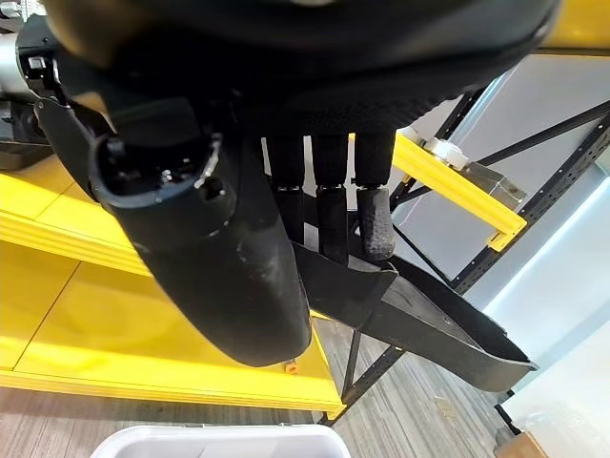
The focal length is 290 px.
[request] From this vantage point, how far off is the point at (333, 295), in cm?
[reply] 12.0cm
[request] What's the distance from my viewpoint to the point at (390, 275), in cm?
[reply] 12.4cm
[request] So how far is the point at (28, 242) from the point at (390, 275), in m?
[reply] 0.492m
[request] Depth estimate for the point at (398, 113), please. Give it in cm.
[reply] 6.3cm
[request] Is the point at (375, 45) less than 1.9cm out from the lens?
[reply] No
